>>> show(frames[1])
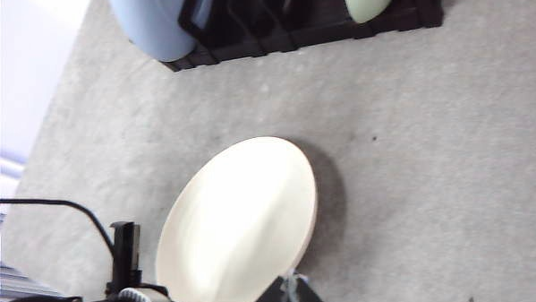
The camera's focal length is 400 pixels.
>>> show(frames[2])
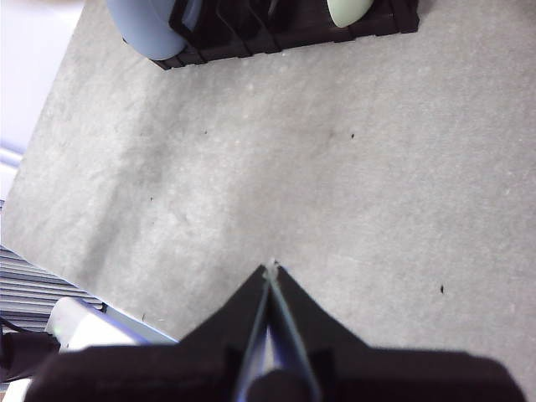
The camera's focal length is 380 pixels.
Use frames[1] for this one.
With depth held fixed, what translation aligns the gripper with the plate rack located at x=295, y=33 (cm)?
right by 0 cm, up by 9 cm
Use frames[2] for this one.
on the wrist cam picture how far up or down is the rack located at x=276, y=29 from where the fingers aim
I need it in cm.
up by 10 cm
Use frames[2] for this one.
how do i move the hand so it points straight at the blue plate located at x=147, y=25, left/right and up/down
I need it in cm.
left by 16 cm, up by 10 cm
